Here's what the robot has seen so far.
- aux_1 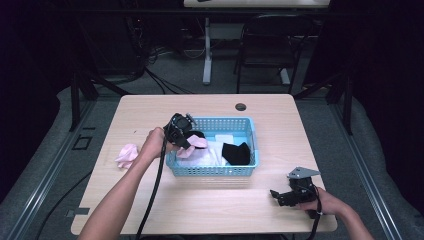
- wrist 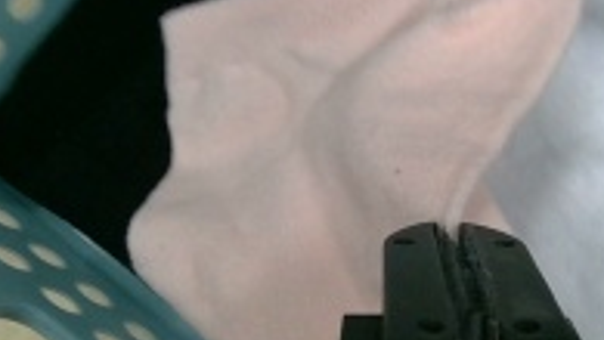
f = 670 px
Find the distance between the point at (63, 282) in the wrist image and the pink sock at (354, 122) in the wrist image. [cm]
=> 7.7 centimetres
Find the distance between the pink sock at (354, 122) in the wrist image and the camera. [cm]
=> 14.6 centimetres
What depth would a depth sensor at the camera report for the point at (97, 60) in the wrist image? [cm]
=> 19.0 centimetres
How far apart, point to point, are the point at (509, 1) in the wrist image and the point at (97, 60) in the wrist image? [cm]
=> 10.9 centimetres
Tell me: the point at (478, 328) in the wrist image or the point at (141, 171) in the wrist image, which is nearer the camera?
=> the point at (478, 328) in the wrist image
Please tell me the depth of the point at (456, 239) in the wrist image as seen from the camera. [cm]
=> 12.3 centimetres
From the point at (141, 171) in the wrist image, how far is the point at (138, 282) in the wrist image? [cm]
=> 2.9 centimetres
